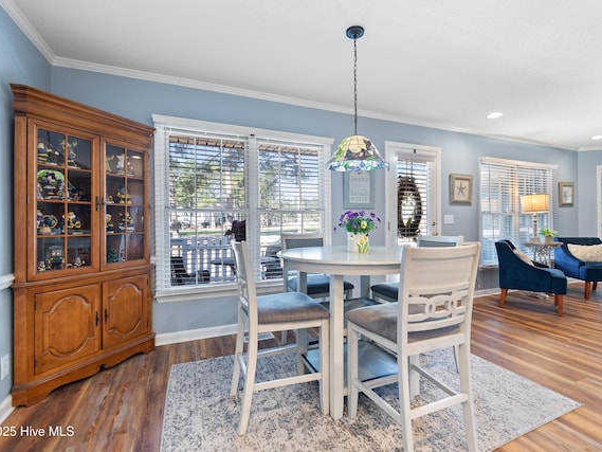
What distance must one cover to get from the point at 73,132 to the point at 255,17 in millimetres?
1476

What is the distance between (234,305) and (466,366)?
2.31 m

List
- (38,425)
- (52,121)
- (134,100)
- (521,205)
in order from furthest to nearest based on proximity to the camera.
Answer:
(521,205) → (134,100) → (52,121) → (38,425)

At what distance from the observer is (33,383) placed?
2.02 meters

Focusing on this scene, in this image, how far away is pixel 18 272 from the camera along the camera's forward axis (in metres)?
1.99

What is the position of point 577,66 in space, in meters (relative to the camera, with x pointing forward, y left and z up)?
(2.63, -2.39, 1.38)

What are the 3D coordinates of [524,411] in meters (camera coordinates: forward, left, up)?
(1.79, -1.30, -1.08)

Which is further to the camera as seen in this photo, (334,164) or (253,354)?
(334,164)

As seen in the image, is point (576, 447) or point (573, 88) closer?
point (576, 447)

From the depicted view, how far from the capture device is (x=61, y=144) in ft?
7.37

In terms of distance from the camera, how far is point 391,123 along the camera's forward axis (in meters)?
4.05

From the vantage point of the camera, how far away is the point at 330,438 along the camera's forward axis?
1612mm

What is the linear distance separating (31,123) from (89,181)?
48 centimetres

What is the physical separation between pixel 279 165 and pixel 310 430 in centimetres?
246

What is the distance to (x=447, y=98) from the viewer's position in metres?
3.42

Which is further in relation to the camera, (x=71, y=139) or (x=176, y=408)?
(x=71, y=139)

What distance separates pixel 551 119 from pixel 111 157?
16.6ft

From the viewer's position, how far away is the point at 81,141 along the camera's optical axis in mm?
2363

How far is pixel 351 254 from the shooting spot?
6.96ft

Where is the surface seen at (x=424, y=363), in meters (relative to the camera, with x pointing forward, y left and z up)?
(2.45, -0.98, -1.08)

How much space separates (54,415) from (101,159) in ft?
5.49

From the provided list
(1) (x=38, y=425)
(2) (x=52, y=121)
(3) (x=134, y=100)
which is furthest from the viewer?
(3) (x=134, y=100)

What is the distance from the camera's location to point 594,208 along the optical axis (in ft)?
17.8
